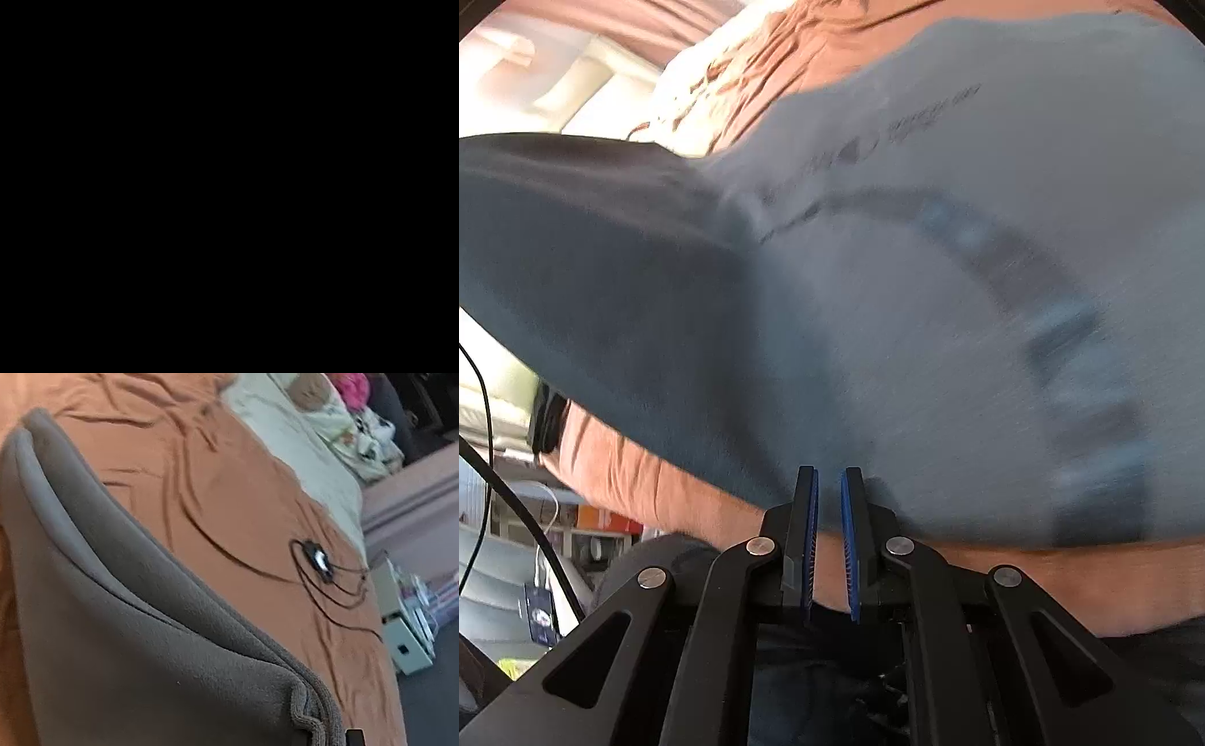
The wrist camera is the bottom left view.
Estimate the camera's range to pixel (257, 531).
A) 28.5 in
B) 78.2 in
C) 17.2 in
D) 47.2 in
A) 28.5 in
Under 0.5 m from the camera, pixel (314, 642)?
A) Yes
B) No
B) No
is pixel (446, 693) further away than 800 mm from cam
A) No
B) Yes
B) Yes
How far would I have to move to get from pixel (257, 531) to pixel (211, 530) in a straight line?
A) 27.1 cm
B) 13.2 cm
B) 13.2 cm
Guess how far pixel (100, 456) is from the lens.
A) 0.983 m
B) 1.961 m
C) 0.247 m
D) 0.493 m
D) 0.493 m
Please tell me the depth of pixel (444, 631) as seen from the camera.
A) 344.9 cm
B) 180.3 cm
B) 180.3 cm
